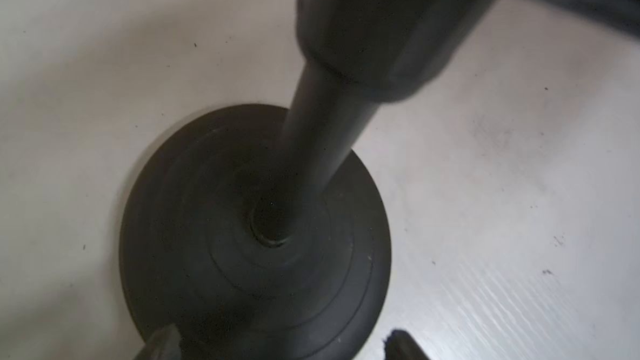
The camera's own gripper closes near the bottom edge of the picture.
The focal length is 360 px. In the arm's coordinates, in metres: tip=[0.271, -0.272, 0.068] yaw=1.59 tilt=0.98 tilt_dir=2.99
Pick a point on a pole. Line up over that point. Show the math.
Pole: pixel (319, 146)
Where the gripper would land: (254, 349)
Error right in the picture ≈ -0.001 m
Error up in the picture ≈ 0.037 m
Picture right, in the arm's axes = (cos(yaw), sin(yaw)) = (cos(1.59), sin(1.59)) = (-0.019, 1.000)
Picture up, in the arm's axes = (-sin(yaw), cos(yaw)) = (-1.000, -0.019)
Move = error right × picture right + error up × picture up = -0.001 × (-0.019, 1.000) + 0.037 × (-1.000, -0.019) = (-0.037, -0.002) m
New position = tip + move = (0.271, -0.272) + (-0.037, -0.002) = (0.234, -0.274) m
Length of the move = √((-0.037)² + (-0.002)²) = 0.037 m
Lined up before moving (within 0.02 m)? 0.037 ≥ 0.02, so no
